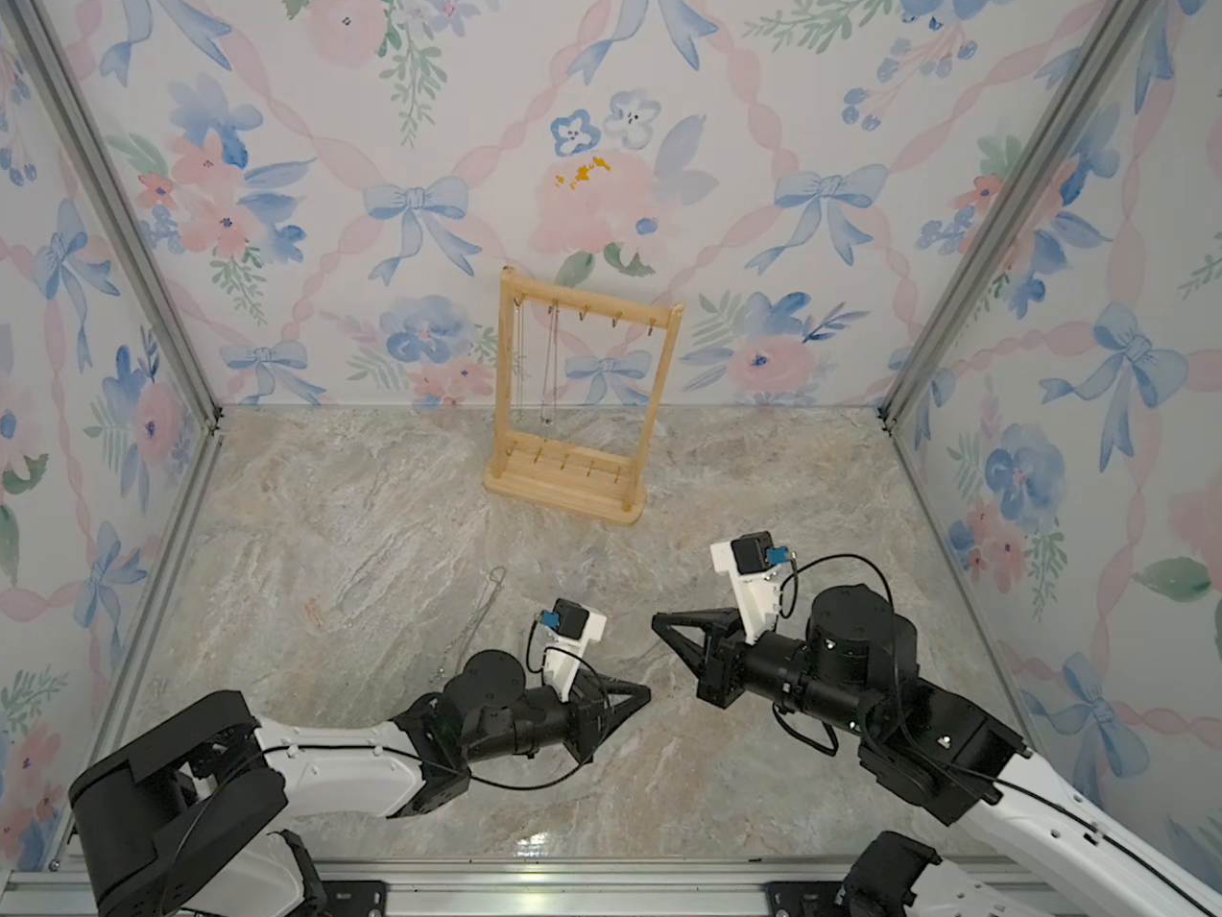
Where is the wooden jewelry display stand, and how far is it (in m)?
(538, 471), 1.107 m
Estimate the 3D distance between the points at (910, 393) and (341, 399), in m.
0.970
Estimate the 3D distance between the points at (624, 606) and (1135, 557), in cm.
57.7
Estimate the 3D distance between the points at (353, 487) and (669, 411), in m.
0.549
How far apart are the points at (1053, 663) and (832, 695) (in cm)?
53.3
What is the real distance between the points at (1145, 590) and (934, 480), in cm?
43.6
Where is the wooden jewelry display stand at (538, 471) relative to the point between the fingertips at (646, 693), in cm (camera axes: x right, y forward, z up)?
-10.0, 35.4, 23.9
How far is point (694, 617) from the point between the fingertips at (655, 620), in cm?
5.3
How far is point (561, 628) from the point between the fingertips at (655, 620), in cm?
9.4
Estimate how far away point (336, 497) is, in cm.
112.1
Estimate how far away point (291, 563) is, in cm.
104.2
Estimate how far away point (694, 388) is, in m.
1.243
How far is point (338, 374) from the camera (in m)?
1.215
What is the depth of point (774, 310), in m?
1.120
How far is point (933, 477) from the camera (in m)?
1.189
